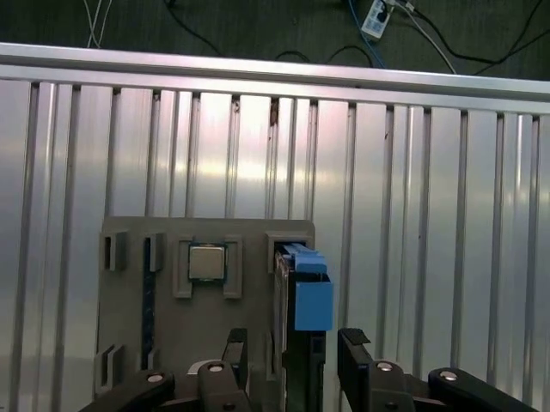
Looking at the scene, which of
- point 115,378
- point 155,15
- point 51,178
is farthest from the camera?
point 155,15

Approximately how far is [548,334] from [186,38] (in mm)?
1263

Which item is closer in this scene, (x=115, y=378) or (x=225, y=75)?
(x=115, y=378)

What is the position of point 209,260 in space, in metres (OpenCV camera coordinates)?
(-0.060, 0.047, 0.320)

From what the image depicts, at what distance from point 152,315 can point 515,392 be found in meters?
0.378

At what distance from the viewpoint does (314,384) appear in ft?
0.616

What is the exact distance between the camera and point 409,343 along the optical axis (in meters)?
0.348

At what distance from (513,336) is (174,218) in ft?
1.214

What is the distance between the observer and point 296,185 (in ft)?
1.136

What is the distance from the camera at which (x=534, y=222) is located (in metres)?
0.357

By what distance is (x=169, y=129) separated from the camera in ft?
1.126

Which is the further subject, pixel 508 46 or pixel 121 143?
pixel 508 46

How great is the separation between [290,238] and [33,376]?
28.6cm

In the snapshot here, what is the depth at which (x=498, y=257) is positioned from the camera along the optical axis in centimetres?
35.5

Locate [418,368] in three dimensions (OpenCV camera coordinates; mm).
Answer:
(150, 164, 348)

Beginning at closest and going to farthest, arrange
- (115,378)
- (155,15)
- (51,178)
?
(115,378) → (51,178) → (155,15)

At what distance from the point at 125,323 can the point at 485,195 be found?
389 millimetres

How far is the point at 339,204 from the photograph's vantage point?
13.70 inches

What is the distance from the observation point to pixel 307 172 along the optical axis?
0.350m

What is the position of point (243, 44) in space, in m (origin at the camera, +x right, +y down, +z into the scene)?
(-0.103, -0.585, 1.196)

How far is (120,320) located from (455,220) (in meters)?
0.352

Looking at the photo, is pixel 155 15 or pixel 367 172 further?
pixel 155 15

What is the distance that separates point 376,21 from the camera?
3.945 feet
